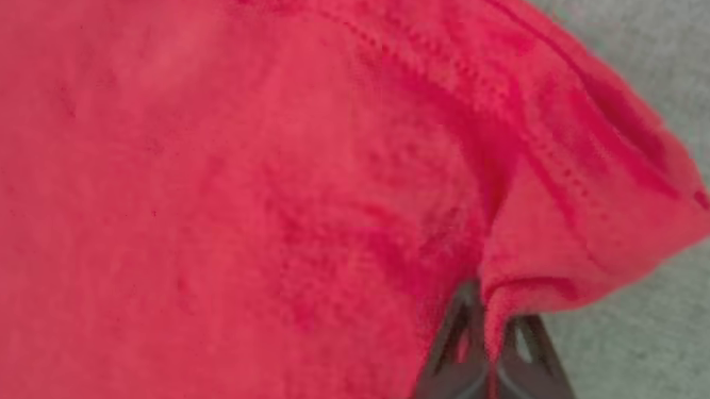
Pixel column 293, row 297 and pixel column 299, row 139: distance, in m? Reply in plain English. Best guess: 0.031 metres.
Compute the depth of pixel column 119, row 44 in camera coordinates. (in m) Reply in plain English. About 0.116 metres.
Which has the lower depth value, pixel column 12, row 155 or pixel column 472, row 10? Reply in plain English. Pixel column 472, row 10, I think.
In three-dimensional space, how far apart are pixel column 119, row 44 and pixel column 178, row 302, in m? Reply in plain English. roughly 0.051 metres
